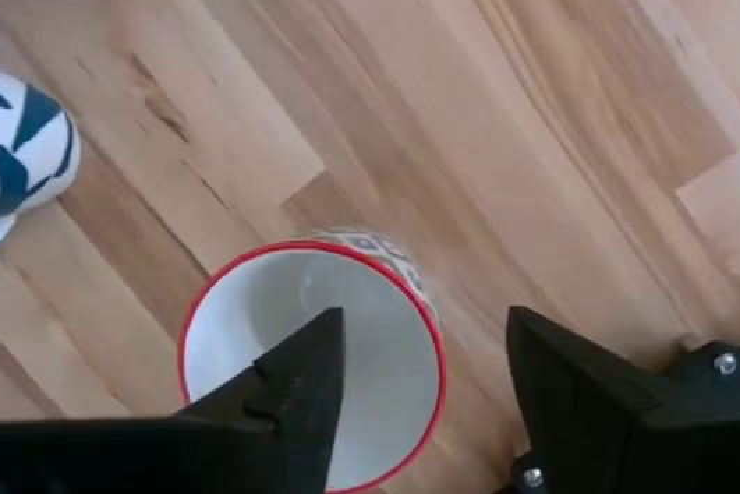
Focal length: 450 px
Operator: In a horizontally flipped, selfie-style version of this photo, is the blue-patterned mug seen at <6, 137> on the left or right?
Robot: Right.
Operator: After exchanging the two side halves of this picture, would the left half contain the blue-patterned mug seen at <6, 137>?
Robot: No.
